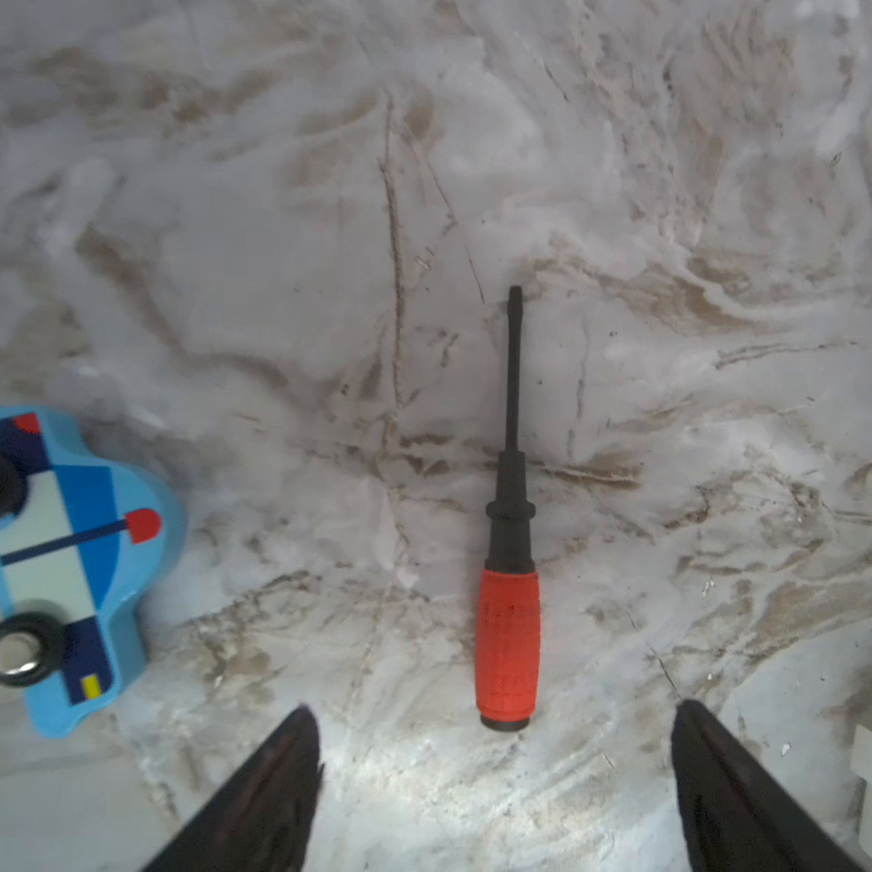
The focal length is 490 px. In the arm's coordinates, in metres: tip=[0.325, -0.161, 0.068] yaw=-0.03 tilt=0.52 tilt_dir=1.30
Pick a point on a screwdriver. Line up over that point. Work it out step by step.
Screwdriver: pixel (510, 591)
Spot straight below the gripper: (464, 635)
Gap right in the picture ~ 0.012 m
Gap up in the picture ~ 0.015 m
Picture right, in the arm's axes = (cos(yaw), sin(yaw)) = (cos(-0.03), sin(-0.03)) = (1.000, -0.030)
Picture up, in the arm's axes = (-sin(yaw), cos(yaw)) = (0.030, 1.000)
Move = gap right * picture right + gap up * picture up = 0.012 * (1.000, -0.030) + 0.015 * (0.030, 1.000) = (0.012, 0.015) m
Target = tip + move = (0.325, -0.161) + (0.012, 0.015) = (0.337, -0.146) m
Length of the move = sqrt(0.012**2 + 0.015**2) = 0.019 m
Lined up to begin with (within 0.02 m)? 0.019 < 0.02, so yes
